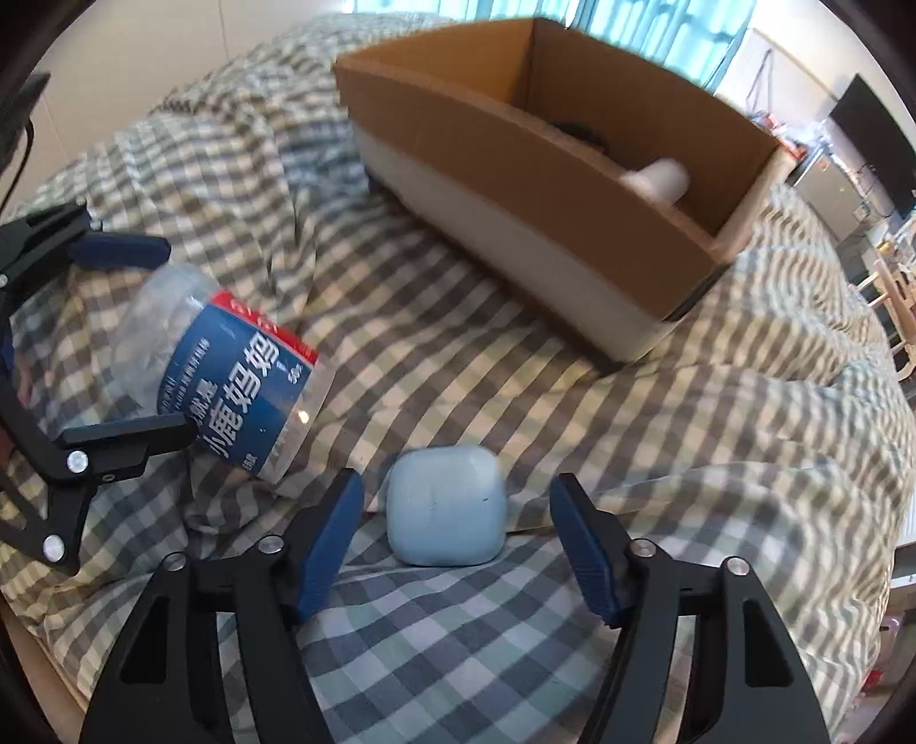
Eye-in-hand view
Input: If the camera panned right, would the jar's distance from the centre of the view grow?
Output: Yes
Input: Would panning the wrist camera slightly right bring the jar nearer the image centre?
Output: No
